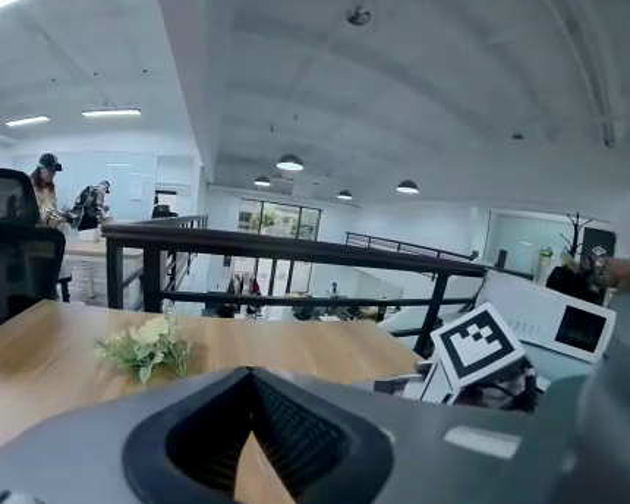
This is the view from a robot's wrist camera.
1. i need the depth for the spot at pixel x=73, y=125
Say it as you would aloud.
Nine feet
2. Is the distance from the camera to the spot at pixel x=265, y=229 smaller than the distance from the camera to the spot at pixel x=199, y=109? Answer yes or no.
No
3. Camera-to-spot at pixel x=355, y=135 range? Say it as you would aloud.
Seventeen feet
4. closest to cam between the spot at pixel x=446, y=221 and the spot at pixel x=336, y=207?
The spot at pixel x=446, y=221
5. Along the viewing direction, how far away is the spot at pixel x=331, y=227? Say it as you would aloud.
Twenty-five feet
